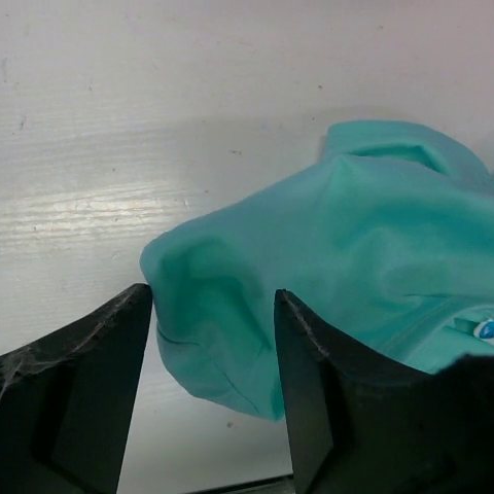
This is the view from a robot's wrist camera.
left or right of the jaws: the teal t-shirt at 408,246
Right, judging by the image.

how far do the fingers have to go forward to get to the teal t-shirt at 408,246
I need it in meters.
Roughly 0.048 meters ahead of the tips.

